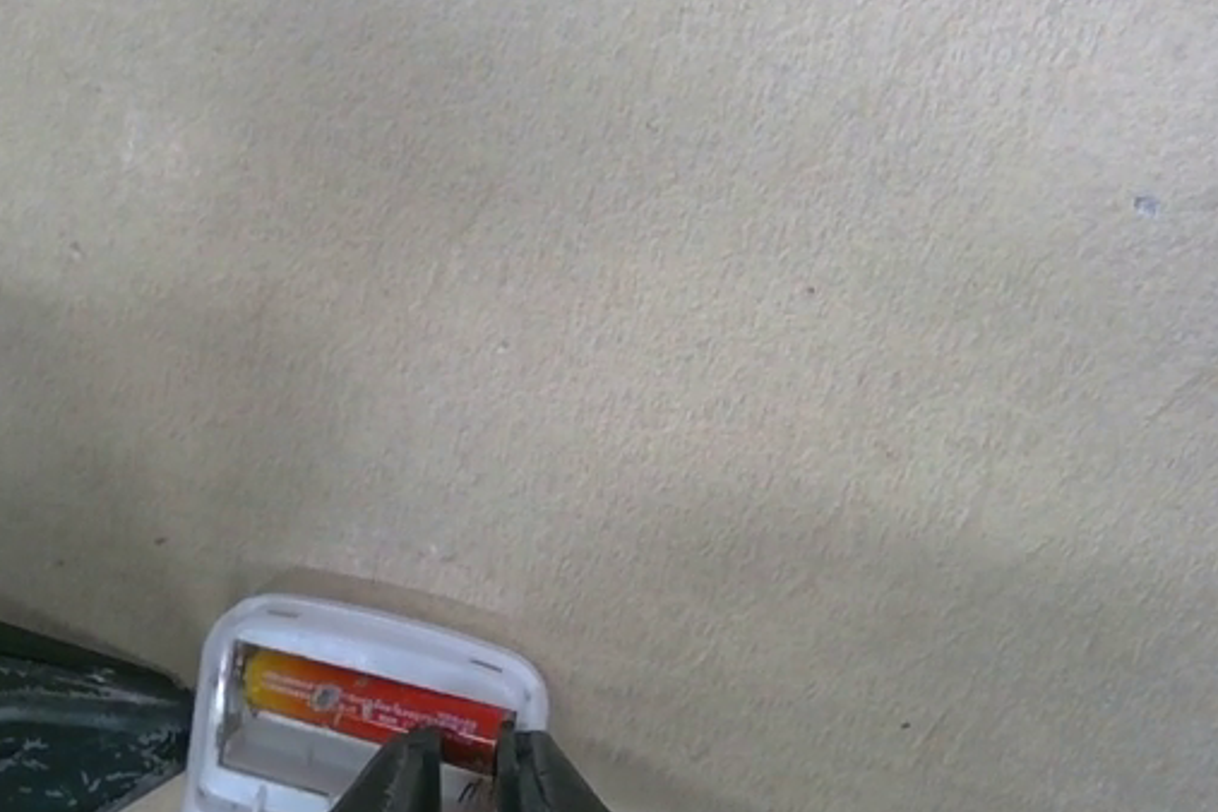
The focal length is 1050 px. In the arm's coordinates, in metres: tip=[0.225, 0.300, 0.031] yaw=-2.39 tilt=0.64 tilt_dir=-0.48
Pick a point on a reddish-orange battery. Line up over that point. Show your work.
Reddish-orange battery: pixel (311, 690)
Spot straight below the gripper: (483, 723)
Gap right in the image ≈ -0.027 m
Gap up in the image ≈ 0.003 m
Image right, in the arm's axes = (cos(yaw), sin(yaw)) = (cos(-2.39), sin(-2.39)) = (-0.731, -0.683)
Image up, in the arm's axes = (-sin(yaw), cos(yaw)) = (0.683, -0.731)
Move = gap right × image right + gap up × image up = -0.027 × (-0.731, -0.683) + 0.003 × (0.683, -0.731) = (0.022, 0.016) m
New position = tip + move = (0.225, 0.300) + (0.022, 0.016) = (0.247, 0.316) m
Length of the move = √(0.022² + 0.016²) = 0.027 m
Lined up to begin with (within 0.02 m)? 0.027 ≥ 0.02, so no
